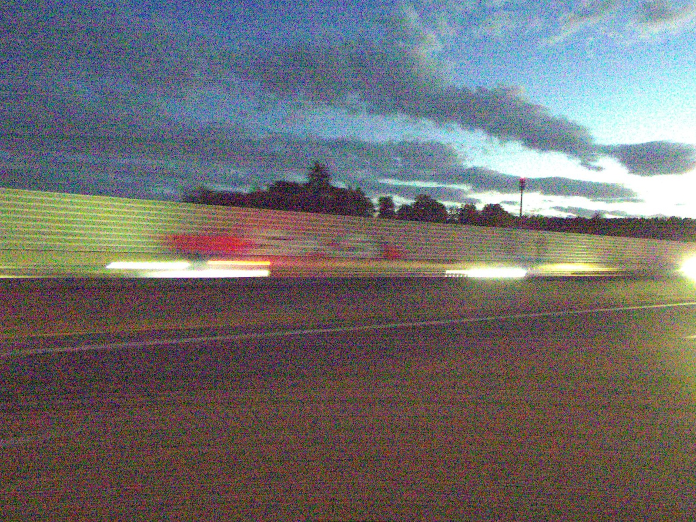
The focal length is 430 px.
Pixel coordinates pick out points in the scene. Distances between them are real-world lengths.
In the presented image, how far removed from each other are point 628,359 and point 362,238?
1060 inches

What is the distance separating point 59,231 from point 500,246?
34.9 m

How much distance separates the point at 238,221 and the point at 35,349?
2232 cm

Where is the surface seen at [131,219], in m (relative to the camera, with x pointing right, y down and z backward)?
(-12.66, -2.33, -25.42)

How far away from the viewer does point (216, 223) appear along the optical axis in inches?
1094

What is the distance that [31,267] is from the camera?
22126 mm

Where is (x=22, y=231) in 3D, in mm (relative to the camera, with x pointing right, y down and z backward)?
(-17096, -1508, -22978)

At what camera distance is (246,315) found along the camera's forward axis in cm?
915

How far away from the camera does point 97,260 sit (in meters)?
24.6

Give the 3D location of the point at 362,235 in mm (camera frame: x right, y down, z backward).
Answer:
(1152, -1896, -33178)

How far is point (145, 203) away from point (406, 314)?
804 inches

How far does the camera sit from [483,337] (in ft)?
27.2

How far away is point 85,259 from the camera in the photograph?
79.7ft

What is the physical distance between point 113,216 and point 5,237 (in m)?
5.03

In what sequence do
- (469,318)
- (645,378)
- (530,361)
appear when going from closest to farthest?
(645,378) → (530,361) → (469,318)

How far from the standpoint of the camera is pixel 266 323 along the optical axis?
365 inches

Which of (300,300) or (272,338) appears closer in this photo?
(272,338)

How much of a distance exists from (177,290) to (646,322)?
1116cm

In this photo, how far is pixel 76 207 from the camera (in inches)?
950

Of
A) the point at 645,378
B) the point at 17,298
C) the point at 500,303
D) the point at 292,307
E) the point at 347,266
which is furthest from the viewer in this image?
the point at 347,266

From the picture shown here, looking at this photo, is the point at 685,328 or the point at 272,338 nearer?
the point at 272,338

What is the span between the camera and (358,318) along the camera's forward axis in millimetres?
10403

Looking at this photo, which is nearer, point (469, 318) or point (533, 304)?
point (469, 318)
